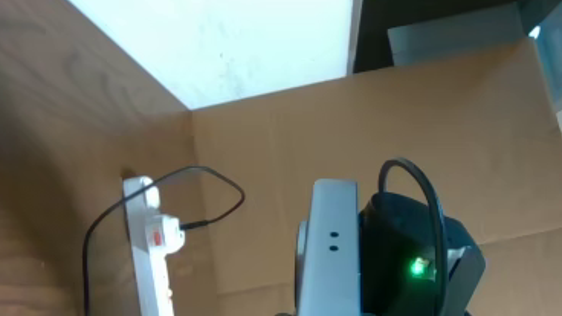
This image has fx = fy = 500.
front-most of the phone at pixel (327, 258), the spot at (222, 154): the phone at pixel (327, 258)
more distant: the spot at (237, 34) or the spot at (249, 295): the spot at (249, 295)
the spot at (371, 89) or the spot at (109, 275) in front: the spot at (109, 275)
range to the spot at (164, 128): 35.8 inches
